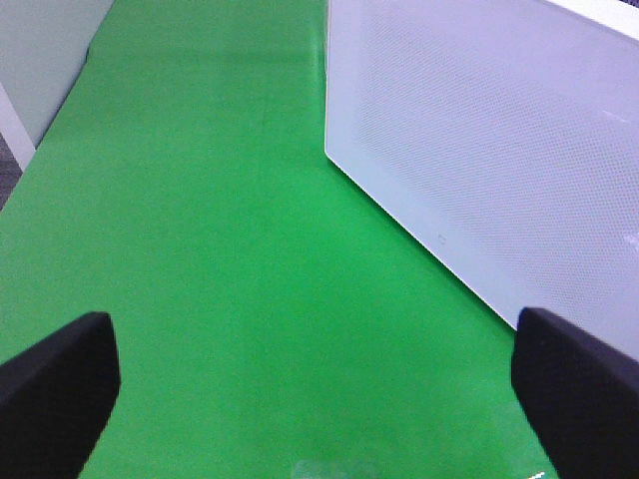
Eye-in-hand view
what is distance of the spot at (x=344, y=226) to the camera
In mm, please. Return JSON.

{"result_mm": 465}

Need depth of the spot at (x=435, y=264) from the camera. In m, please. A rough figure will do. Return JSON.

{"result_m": 0.43}

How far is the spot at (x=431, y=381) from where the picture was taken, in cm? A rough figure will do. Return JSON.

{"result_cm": 36}

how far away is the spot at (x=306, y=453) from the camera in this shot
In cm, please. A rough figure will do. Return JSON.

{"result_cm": 33}

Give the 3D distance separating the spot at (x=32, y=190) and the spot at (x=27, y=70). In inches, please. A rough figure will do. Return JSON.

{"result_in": 8}

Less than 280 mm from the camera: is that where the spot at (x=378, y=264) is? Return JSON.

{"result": false}

